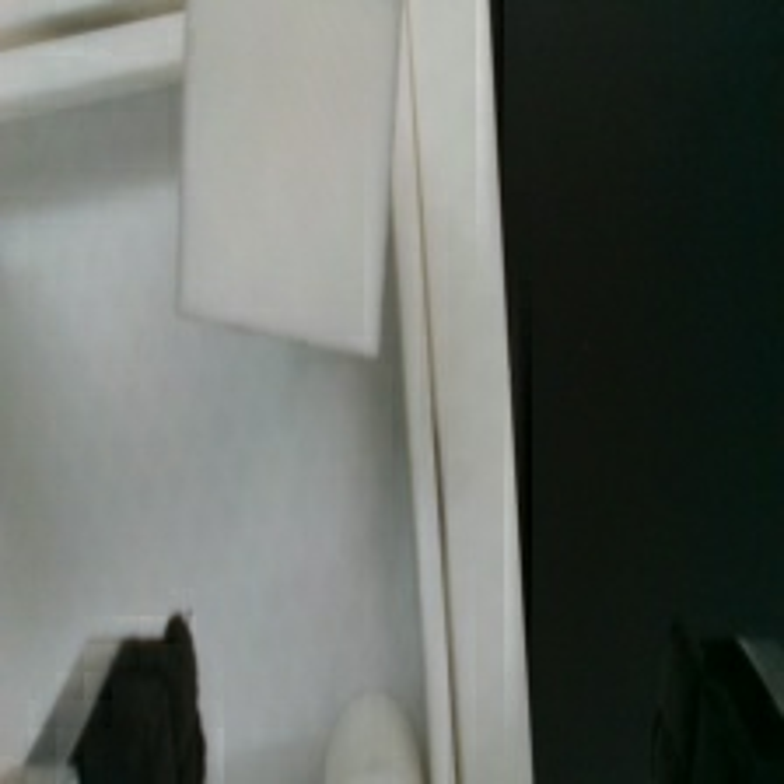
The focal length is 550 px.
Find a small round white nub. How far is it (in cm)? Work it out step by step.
Location: (372, 740)
Edges: (334, 738), (411, 738)
Size in the image = 411 − 334 = 77 px
Real size ≈ 2.6 cm
Distance from the camera = focal length × real size / size in the image = 550 × 2.6 / 77 = 18.6 cm
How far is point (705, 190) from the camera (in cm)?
17.9
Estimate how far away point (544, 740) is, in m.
0.197
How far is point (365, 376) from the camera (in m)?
0.176
